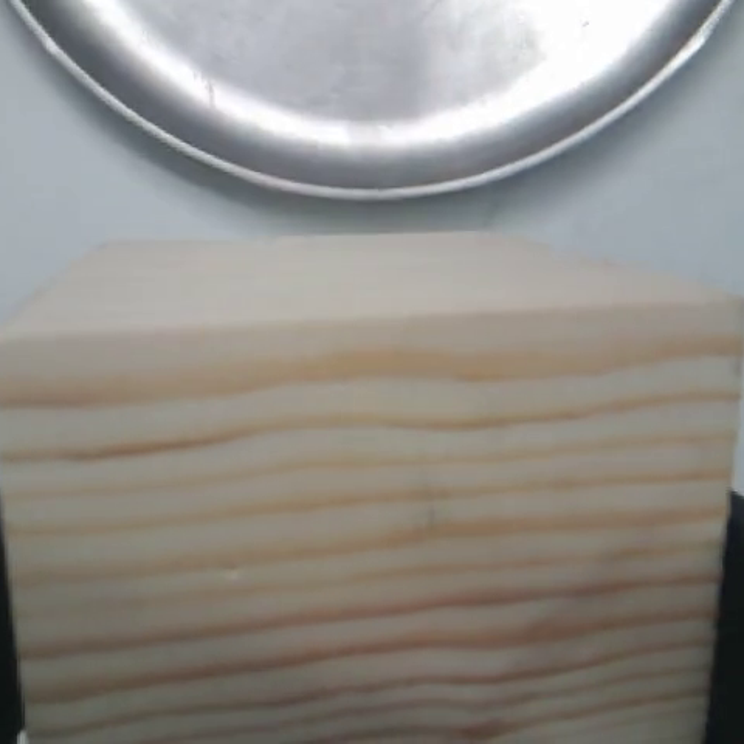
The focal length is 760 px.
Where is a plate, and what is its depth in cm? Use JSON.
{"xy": [369, 92], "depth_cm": 24.7}
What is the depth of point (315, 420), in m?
0.07
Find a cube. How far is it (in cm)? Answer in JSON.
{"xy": [369, 464], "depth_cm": 7.2}
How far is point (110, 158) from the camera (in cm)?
25.0
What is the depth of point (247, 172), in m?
0.24
